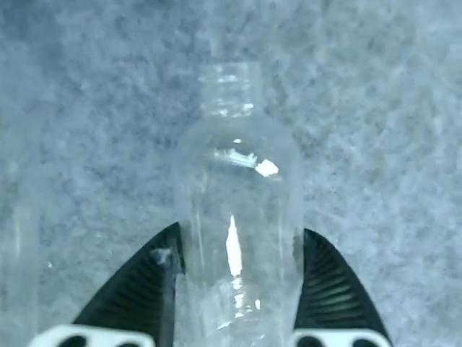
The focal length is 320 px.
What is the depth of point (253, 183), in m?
0.118
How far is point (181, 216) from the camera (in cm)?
12.4
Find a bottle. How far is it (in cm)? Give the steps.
Location: (238, 173)
Endpoints: (176, 207), (301, 203)
Size in pixels = sqrt((301 - 176)^2 + (207 - 203)^2) = 125 px
Real size ≈ 4.8 cm
Depth = focal length * real size / size in pixels = 320 * 4.8 / 125 = 12.3 cm
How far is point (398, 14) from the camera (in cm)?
11.1
